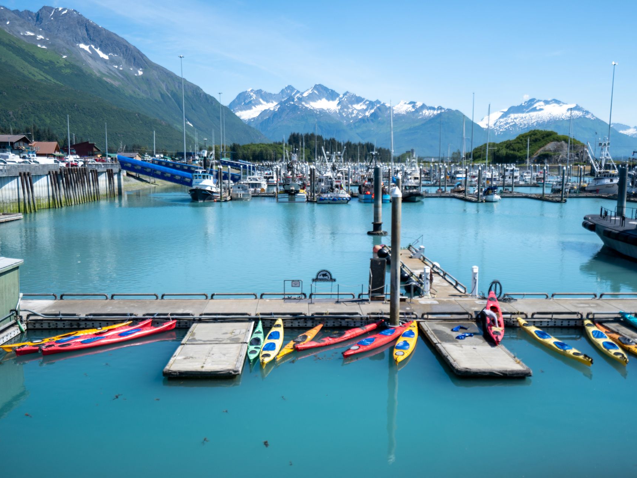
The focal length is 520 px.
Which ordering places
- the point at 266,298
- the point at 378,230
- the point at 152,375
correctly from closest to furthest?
the point at 152,375, the point at 266,298, the point at 378,230

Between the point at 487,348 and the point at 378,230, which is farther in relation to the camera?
the point at 378,230

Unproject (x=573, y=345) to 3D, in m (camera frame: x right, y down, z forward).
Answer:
(9.22, 3.85, 18.70)

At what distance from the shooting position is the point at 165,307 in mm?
20972

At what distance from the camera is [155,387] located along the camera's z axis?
15856 mm

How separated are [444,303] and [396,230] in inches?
213

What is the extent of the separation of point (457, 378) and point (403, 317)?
4144mm

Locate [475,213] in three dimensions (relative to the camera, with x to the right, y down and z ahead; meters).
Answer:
(22.17, -3.56, 73.19)

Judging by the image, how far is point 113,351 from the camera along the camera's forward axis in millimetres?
18290

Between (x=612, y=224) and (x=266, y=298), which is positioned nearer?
(x=266, y=298)

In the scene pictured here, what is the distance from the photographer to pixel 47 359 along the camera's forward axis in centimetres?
1760

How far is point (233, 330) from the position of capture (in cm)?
1869

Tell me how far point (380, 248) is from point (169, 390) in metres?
19.0

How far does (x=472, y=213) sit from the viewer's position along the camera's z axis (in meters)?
73.2

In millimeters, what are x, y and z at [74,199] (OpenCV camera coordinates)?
(-37035, -6031, 78894)

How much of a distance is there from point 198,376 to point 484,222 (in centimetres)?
5360

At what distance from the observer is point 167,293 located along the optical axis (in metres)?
22.0

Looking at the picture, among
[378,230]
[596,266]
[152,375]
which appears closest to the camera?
[152,375]

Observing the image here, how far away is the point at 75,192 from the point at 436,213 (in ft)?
178

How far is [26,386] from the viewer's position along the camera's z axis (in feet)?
52.7

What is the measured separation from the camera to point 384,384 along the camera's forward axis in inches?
650

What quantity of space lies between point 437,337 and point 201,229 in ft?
132

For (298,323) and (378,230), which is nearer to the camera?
(298,323)
